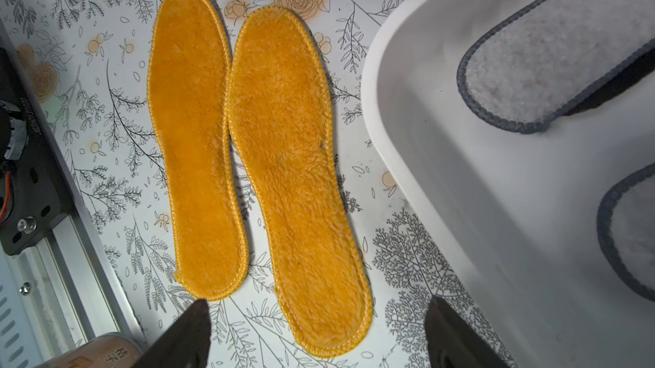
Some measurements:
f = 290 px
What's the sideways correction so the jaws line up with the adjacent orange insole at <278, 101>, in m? It comes to 0.028 meters left.
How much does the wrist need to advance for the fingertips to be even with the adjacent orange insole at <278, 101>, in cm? 14.4 centimeters from the fingertips.
